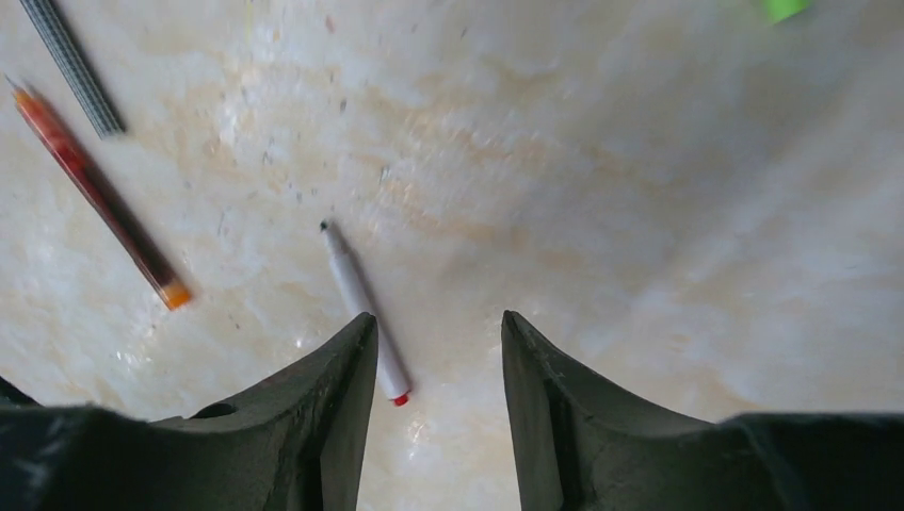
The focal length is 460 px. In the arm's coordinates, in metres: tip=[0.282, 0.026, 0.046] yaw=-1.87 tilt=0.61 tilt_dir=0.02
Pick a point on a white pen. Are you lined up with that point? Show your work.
White pen: pixel (390, 373)
Where the gripper would land if it went straight down: (463, 281)
Gap right in the image ~ -0.033 m
Gap up in the image ~ -0.047 m
Image right, in the arm's axes = (cos(yaw), sin(yaw)) = (cos(-1.87), sin(-1.87)) = (-0.295, -0.956)
Image up, in the arm's axes = (-sin(yaw), cos(yaw)) = (0.956, -0.295)
Move = gap right * image right + gap up * image up = -0.033 * (-0.295, -0.956) + (-0.047) * (0.956, -0.295) = (-0.035, 0.045) m
Target = tip + move = (0.282, 0.026) + (-0.035, 0.045) = (0.247, 0.071) m
Length of the move = sqrt((-0.035)**2 + 0.045**2) = 0.057 m
Lined up (within 0.02 m)? 0.057 >= 0.02, so no
